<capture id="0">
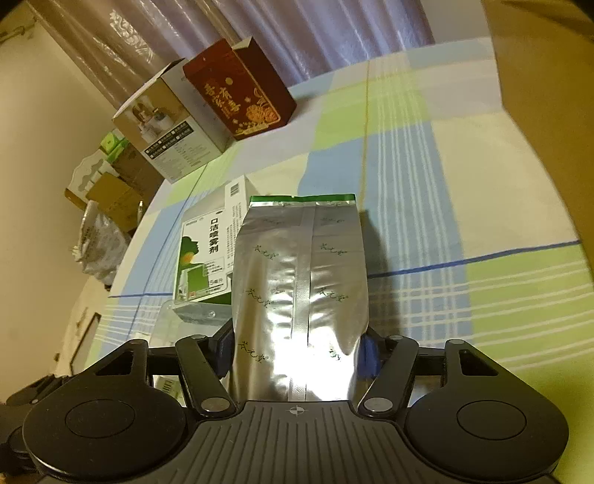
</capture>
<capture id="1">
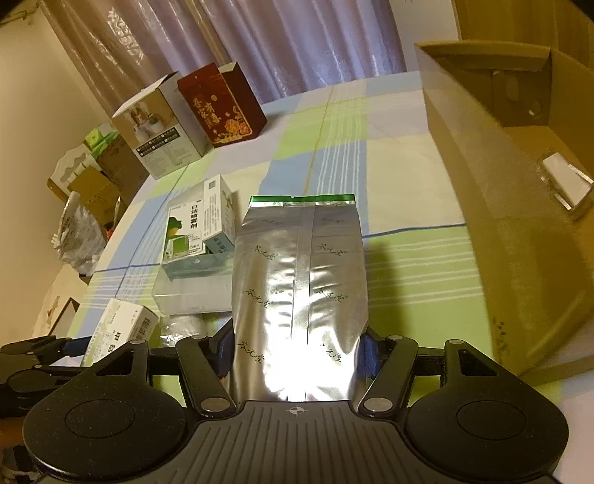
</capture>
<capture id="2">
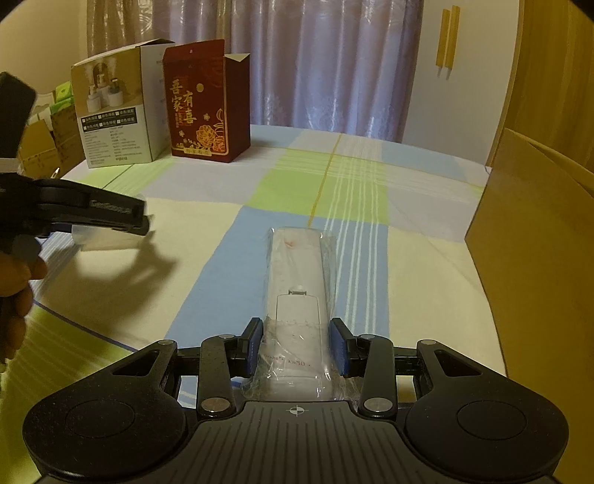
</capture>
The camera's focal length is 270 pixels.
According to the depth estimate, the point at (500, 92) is 37cm from the camera.
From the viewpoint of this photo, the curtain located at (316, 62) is 105cm away.
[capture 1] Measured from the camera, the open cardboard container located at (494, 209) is 13cm away.
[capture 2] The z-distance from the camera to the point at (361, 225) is 27cm.
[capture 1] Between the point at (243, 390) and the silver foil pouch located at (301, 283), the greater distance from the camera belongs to the silver foil pouch located at (301, 283).
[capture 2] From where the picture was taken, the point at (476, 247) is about 23cm away.
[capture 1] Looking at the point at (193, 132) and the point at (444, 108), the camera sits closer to the point at (444, 108).
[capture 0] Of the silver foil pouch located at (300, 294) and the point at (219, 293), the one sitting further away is the point at (219, 293).
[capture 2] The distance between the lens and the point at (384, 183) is 34cm.
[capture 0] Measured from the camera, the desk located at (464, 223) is 17cm away.
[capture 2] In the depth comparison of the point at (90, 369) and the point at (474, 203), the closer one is the point at (90, 369).
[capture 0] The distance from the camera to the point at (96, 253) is 92cm.
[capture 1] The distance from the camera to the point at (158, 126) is 45cm.
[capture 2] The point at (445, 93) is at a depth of 65cm.
